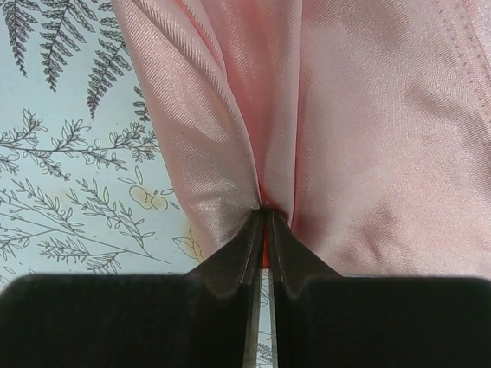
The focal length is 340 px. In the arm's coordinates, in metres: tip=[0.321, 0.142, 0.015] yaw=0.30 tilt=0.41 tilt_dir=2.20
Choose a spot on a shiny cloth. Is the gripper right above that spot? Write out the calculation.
Shiny cloth: pixel (364, 98)
Where the gripper would land: (266, 215)
Offset right in the image ≈ 0.035 m
Offset up in the image ≈ 0.055 m
Image right, in the arm's axes = (cos(yaw), sin(yaw)) = (cos(0.30), sin(0.30)) = (0.955, 0.296)
Image up, in the arm's axes = (-sin(yaw), cos(yaw)) = (-0.296, 0.955)
Move = offset right × image right + offset up × image up = 0.035 × (0.955, 0.296) + 0.055 × (-0.296, 0.955) = (0.017, 0.063) m
Goal = tip + move = (0.321, 0.142) + (0.017, 0.063) = (0.338, 0.205) m
Length of the move = √(0.017² + 0.063²) = 0.065 m
Lined up (within 0.02 m)? 0.065 ≥ 0.02, so no
